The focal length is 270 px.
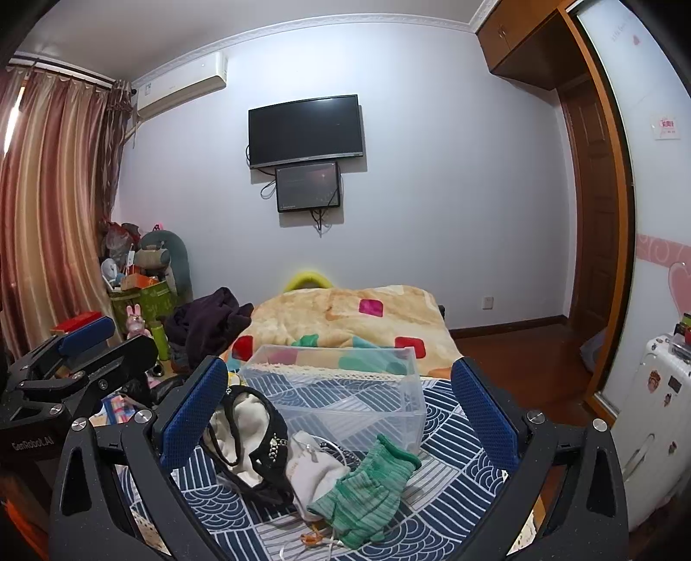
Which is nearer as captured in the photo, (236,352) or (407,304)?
(236,352)

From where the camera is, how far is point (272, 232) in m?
1.687

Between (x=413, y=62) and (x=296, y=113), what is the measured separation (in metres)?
0.925

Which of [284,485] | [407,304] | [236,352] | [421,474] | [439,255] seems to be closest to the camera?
[284,485]

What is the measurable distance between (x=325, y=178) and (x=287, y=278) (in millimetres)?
696

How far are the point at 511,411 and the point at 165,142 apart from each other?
234.7 cm

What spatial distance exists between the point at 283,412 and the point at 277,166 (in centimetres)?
156.3

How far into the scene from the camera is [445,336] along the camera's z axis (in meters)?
0.775

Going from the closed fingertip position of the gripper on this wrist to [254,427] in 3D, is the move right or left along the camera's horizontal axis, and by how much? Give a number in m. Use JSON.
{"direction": "left", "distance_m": 0.091}

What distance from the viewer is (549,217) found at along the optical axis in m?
1.524

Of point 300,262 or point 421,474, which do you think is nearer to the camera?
point 421,474

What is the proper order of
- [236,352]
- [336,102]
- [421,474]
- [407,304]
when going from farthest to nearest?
[336,102], [407,304], [236,352], [421,474]

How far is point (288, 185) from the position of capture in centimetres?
153.4

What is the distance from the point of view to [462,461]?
0.241 metres

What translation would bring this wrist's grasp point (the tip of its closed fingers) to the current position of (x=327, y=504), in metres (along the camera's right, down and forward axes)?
(-0.010, 0.148, 0.042)

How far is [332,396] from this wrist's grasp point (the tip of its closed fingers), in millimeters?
314

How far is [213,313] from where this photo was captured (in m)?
0.875

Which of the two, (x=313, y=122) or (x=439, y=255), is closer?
(x=313, y=122)

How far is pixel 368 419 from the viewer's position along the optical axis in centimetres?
26.8

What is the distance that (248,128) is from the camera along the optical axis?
1512mm

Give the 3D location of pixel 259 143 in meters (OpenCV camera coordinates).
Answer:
(-0.500, -0.916, 1.476)

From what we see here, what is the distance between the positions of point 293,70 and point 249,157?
2.385 ft

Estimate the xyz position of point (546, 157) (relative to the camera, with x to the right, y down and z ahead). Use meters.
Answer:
(1.615, -1.001, 1.404)

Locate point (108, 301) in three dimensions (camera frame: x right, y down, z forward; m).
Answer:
(-1.575, 0.101, 1.331)

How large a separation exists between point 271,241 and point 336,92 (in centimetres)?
110.9

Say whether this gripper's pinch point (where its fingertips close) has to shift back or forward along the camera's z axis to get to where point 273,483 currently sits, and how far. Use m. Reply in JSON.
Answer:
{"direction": "forward", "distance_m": 0.064}

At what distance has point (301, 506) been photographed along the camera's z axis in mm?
179
